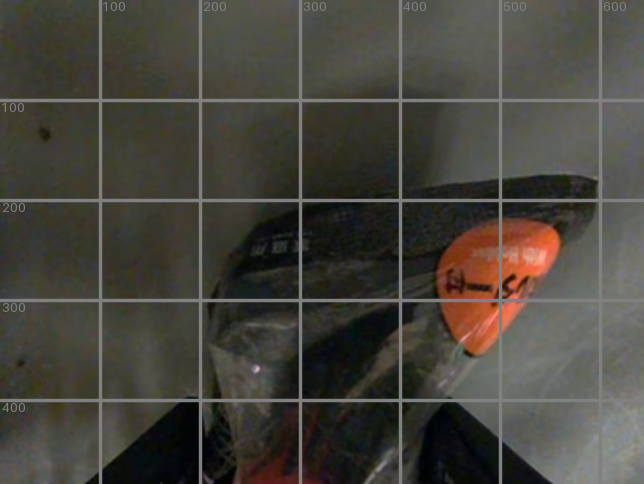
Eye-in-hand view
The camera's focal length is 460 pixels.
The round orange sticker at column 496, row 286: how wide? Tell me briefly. Around 1.9 cm, I'd say.
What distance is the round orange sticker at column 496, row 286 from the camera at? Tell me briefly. Its depth is about 6.4 cm.
